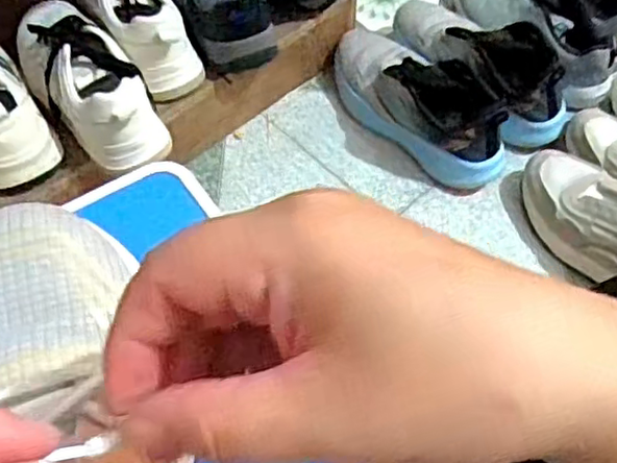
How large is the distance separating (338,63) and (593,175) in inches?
14.60

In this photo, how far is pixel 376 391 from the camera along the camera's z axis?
0.14m

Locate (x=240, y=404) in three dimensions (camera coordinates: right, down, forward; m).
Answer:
(-0.015, 0.039, 0.154)

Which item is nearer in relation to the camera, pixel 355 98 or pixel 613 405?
pixel 613 405

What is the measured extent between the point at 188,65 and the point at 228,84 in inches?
2.42

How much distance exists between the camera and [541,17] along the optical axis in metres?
0.94

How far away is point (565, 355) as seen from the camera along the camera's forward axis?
0.467 feet

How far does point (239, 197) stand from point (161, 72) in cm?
18.7

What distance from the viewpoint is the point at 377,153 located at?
92.5cm

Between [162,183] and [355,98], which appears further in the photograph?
[355,98]

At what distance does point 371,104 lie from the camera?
920mm

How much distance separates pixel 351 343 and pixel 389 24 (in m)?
0.96

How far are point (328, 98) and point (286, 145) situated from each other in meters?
0.09

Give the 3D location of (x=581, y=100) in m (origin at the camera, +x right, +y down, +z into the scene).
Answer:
(0.379, -0.181, 0.922)

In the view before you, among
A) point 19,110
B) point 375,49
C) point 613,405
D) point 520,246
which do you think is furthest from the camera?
point 375,49

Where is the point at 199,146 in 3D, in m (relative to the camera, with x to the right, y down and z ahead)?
(-0.139, -0.109, 0.906)

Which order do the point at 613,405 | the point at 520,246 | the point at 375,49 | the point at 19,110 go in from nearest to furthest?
the point at 613,405, the point at 19,110, the point at 520,246, the point at 375,49

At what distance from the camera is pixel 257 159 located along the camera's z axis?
0.92m

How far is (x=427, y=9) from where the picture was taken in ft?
3.20

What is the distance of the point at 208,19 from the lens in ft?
2.51

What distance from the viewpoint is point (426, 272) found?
141 millimetres

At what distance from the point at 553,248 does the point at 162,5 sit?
0.53 meters

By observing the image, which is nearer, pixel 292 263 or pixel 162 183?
pixel 292 263
